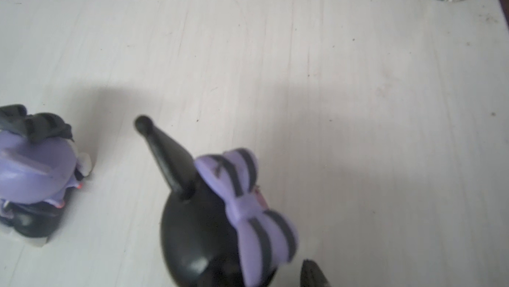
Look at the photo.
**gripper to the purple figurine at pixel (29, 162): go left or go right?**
left

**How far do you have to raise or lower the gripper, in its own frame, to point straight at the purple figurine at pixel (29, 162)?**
up 0.03 meters

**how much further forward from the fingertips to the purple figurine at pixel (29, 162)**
0.02 meters

